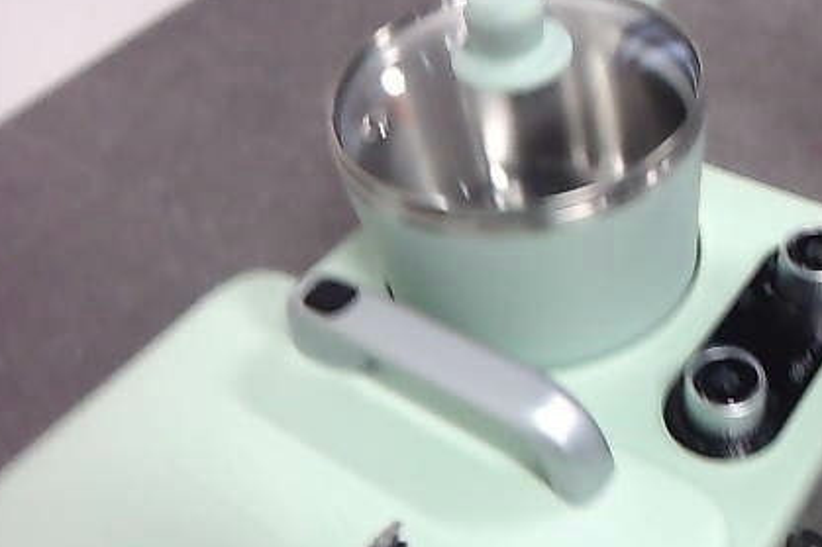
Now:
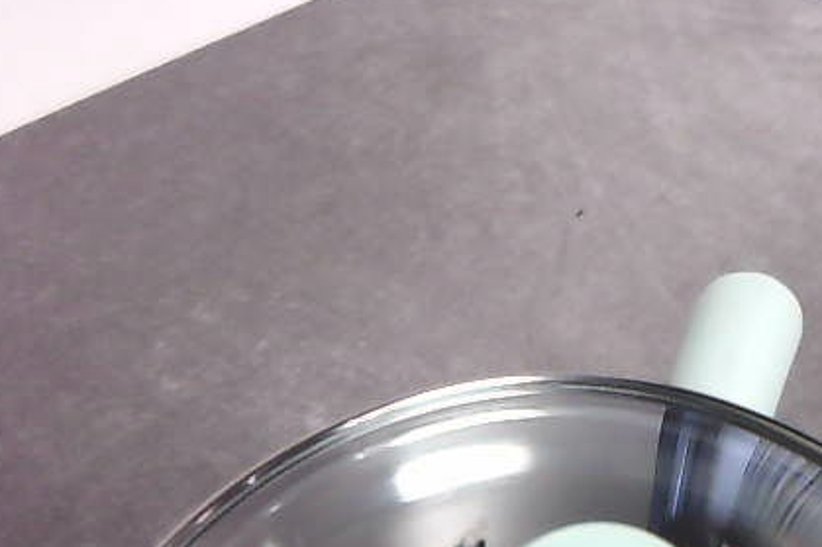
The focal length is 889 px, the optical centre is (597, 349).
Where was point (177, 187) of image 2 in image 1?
[320, 3]
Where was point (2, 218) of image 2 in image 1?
[220, 33]
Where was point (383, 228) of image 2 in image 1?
hidden
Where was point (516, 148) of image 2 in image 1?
out of view
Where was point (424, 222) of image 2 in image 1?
hidden
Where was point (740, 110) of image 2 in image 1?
out of view
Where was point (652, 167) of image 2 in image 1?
out of view
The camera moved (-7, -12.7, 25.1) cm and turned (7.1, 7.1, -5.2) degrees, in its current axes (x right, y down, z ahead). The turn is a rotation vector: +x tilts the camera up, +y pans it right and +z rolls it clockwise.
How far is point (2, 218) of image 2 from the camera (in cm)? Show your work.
Same point in image 1: (220, 33)
Lens distortion: small
With the camera's turn undone = (220, 33) rotated by (-7.1, -7.1, 5.2) degrees = (127, 99)
Parallax in x = 127 − 2 = 125 px
Pixels from centre = 127 − 597 = -470 px
Depth = (focal length × move right − pixels from centre × move ahead) / parallax = (889 × (-7) − (-470) × 25.1) / 125 = (-6223 − (-11797)) / 125 = 5574 / 125 = 44.6 cm
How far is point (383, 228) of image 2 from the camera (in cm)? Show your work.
Same point in image 1: hidden, so can't triangulate
Depth by eye ≈ 45.7 cm
